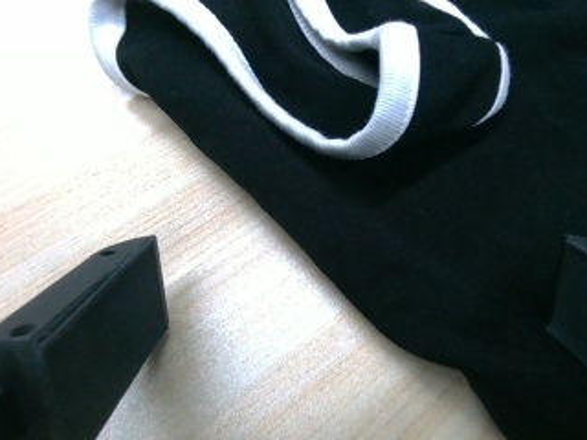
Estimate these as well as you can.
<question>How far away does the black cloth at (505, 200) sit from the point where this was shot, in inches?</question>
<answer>Approx. 3.9 in</answer>
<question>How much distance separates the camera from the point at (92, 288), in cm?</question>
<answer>Approx. 6.8 cm</answer>
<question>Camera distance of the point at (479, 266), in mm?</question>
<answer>Approx. 91 mm</answer>
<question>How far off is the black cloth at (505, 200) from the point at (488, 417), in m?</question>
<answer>Approx. 0.052 m</answer>
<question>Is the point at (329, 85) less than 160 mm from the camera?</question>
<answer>Yes</answer>
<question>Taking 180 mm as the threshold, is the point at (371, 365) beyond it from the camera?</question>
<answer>No</answer>
